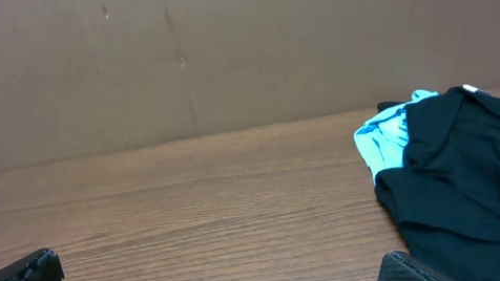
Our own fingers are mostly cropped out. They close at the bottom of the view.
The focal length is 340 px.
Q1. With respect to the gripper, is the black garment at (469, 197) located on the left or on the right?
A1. I'm going with right.

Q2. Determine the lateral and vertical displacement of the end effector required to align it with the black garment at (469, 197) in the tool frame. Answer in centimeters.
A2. It's 23.1 centimeters right and 10.5 centimeters down in the gripper's frame.

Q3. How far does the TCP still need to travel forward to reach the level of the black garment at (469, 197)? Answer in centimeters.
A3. Still 19.5 centimeters.

